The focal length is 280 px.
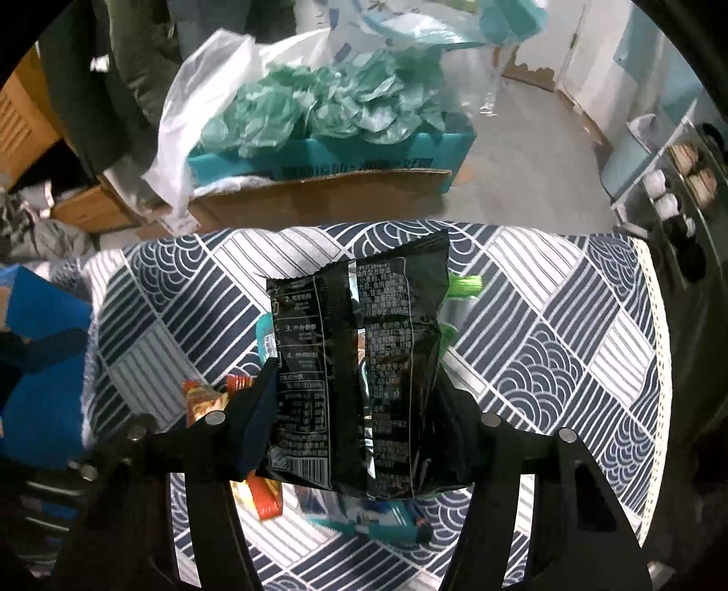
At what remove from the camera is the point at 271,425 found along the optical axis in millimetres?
89

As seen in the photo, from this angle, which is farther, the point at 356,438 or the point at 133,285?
the point at 133,285

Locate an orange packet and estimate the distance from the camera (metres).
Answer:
(205, 400), 0.144 metres

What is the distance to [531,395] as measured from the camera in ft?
0.574

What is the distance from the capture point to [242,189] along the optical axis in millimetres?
301

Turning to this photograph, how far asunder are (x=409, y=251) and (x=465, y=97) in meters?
0.215

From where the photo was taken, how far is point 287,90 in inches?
7.67

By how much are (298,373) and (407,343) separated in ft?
0.135

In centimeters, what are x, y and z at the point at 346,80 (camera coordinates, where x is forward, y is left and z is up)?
(21.3, 0.6, 20.5)

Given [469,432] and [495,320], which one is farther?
[495,320]

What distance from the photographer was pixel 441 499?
0.508 ft

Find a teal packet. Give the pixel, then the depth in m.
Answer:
[378, 528], 0.105 m

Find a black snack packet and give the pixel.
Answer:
(360, 364)

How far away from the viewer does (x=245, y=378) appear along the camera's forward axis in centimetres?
18.0

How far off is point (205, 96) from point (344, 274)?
0.318 metres

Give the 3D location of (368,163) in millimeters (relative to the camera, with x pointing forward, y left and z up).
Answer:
(300, -18, 151)

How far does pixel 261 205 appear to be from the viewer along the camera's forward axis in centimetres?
34.5

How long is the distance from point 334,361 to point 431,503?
0.152 m

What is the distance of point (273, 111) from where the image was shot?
7.29 inches

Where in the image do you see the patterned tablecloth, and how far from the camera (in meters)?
(546, 328), 0.186 meters

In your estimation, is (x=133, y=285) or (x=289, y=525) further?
(x=133, y=285)
